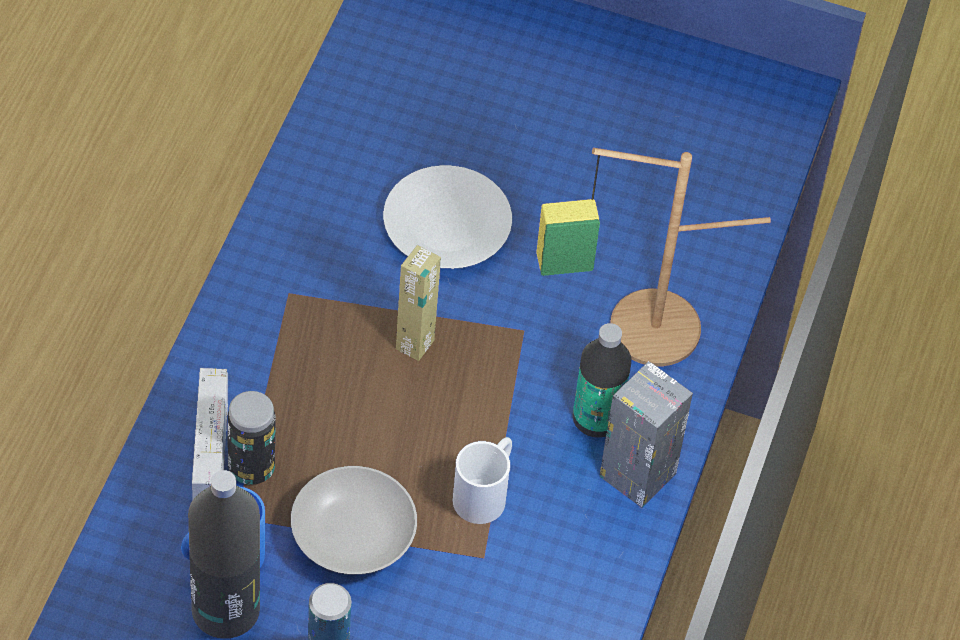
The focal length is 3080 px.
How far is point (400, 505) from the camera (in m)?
4.055
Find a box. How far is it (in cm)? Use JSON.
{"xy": [210, 427], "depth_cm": 402.3}
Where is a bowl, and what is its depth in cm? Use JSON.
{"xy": [354, 520], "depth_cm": 405.5}
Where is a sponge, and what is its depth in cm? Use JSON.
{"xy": [567, 237], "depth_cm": 398.8}
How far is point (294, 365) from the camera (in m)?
4.196
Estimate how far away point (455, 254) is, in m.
4.310
